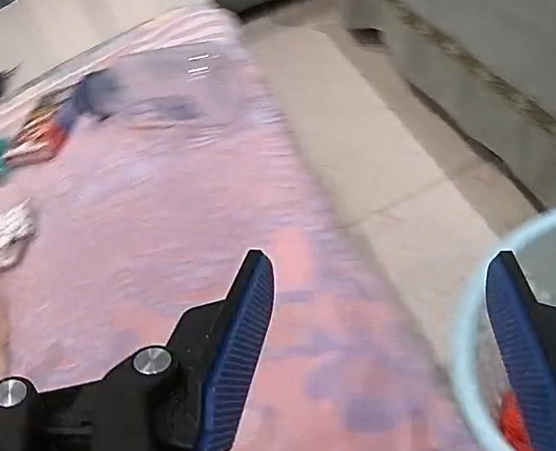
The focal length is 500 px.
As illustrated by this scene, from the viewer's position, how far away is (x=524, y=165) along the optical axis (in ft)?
2.051

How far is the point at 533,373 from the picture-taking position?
0.077 m

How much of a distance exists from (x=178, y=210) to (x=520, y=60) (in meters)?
0.431

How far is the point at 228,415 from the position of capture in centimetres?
8.6

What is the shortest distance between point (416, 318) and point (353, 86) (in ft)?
1.846

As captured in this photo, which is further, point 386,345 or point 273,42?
point 273,42

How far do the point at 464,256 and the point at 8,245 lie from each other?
579mm

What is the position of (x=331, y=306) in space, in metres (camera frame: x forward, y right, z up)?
(0.231, 0.024, -0.038)

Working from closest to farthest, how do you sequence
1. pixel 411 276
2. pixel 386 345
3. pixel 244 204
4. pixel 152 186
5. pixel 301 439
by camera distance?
pixel 301 439, pixel 386 345, pixel 244 204, pixel 152 186, pixel 411 276

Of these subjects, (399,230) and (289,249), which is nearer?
(289,249)

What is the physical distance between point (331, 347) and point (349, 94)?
0.866m

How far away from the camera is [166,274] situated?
0.280 m

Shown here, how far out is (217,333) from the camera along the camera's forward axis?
93 mm

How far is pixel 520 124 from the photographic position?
0.582m

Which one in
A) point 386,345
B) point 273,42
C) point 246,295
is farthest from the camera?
point 273,42

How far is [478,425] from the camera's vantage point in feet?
0.964

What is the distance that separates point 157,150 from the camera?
365 millimetres

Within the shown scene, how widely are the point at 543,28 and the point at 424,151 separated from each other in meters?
0.403

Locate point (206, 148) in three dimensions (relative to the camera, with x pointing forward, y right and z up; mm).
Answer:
(343, -50, 51)

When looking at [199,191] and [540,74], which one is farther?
[540,74]

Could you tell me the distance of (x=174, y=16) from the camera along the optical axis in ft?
1.768

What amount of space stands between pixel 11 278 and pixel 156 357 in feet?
0.983

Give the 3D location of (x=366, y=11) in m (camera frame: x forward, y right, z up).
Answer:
(0.993, 0.179, 0.456)
